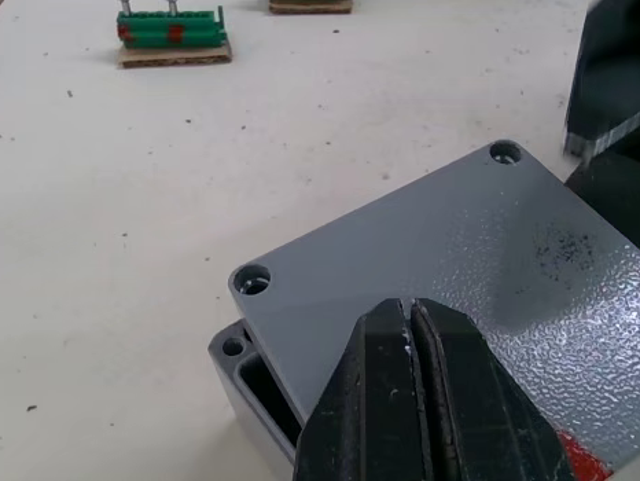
Operator: What depth would a depth sensor at the camera report for the lid near 493,289? No need to be exact.
Robot: 11cm.
Operator: Tell me the distance from the viewpoint to pixel 202,2. No need to be exact.
Robot: 29cm.
Operator: Need depth of pixel 379,66 from the camera. No need to be exact.
Robot: 25cm.
Operator: Depth to pixel 585,423, please. No need to be exact.
Robot: 9cm.
Operator: distance camera pixel 100,278
No need to be exact.
Robot: 18cm.
Operator: Can you tell how far pixel 110,436 is from the camera? No need to be exact.
Robot: 14cm.
Operator: Tell me the distance between the camera and pixel 381,320. No need to be exact.
Robot: 9cm.
